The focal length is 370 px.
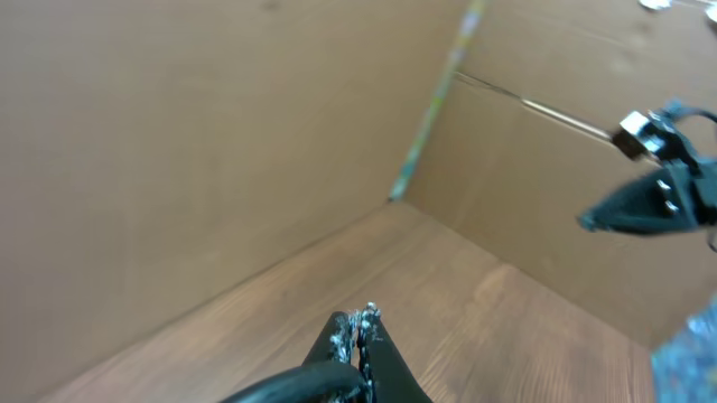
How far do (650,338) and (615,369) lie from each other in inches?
7.70

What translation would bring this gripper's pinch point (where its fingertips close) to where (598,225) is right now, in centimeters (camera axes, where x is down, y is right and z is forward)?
(-0.8, 26.4, 30.2)

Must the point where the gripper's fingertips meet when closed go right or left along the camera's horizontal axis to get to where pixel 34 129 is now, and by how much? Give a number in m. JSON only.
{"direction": "left", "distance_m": 0.303}

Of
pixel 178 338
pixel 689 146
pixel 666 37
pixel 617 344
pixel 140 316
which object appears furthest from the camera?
pixel 617 344

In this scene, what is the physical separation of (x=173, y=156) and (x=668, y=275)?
1093 millimetres

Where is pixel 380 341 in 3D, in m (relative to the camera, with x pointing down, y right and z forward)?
(0.029, 0.004, 0.075)

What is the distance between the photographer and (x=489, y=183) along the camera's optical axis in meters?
1.06

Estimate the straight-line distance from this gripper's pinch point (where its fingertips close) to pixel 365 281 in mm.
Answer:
771

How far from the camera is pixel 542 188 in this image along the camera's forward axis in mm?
974

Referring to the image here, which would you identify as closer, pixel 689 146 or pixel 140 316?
pixel 689 146

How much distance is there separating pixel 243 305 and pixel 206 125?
14.49 inches

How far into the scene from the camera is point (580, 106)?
873 mm

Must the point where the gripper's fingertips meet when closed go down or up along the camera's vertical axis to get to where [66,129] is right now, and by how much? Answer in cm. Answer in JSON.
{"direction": "up", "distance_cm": 10.6}

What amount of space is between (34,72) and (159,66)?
0.363 feet

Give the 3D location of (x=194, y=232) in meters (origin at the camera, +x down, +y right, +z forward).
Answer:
(0.047, -0.257, 0.564)

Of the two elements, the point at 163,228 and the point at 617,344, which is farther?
the point at 617,344

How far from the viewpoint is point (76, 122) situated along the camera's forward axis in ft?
1.18

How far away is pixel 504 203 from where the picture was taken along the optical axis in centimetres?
104.6

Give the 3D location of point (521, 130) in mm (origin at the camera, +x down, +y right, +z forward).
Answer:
(-191, 431, 965)

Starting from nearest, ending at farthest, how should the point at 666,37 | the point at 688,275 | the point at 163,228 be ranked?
the point at 163,228 → the point at 666,37 → the point at 688,275

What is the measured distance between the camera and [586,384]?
77.2cm

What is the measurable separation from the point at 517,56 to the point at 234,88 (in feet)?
2.45

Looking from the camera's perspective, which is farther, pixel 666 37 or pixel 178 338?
pixel 666 37

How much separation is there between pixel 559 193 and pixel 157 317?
0.95 meters

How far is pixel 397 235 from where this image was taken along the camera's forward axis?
105.4 centimetres

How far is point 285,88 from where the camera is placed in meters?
0.57

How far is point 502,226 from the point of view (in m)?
1.07
